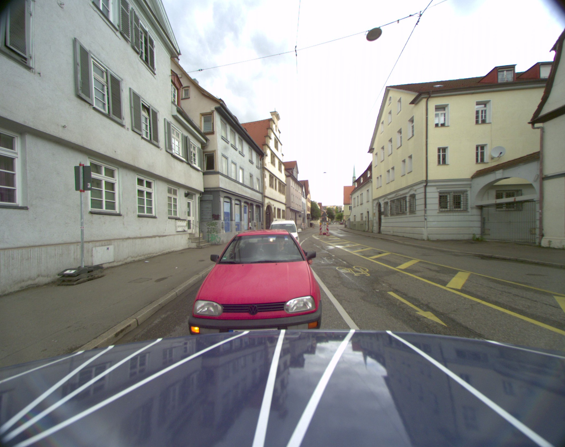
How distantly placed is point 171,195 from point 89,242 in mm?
4983

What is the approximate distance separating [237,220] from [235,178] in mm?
3455

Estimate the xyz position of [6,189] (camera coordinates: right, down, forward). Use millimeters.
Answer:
(-6109, -751, 4597)

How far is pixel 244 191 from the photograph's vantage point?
1862 centimetres

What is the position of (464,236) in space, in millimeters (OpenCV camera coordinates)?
(13421, 959, 15058)

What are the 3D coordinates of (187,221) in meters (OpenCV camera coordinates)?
(-5.73, -0.09, 12.48)

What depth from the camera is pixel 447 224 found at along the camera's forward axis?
15291 millimetres

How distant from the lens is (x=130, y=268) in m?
7.39

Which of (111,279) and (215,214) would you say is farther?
(215,214)

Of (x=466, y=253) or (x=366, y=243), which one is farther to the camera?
(x=366, y=243)

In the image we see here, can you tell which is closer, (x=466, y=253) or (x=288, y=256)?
(x=288, y=256)

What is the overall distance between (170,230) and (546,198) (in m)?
19.0

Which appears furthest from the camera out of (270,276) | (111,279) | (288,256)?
(111,279)

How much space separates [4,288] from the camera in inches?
164

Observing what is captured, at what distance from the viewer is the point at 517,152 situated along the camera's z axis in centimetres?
1447

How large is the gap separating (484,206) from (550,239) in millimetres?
4564

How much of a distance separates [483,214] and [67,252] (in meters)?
22.1

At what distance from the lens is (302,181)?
5389 cm

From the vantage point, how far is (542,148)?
10462mm

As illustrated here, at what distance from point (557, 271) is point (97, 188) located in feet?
50.2

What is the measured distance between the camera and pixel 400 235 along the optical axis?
1924cm

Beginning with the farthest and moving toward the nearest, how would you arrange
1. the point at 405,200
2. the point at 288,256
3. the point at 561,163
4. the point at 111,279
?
the point at 405,200 > the point at 561,163 > the point at 111,279 > the point at 288,256

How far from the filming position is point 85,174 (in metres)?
5.22
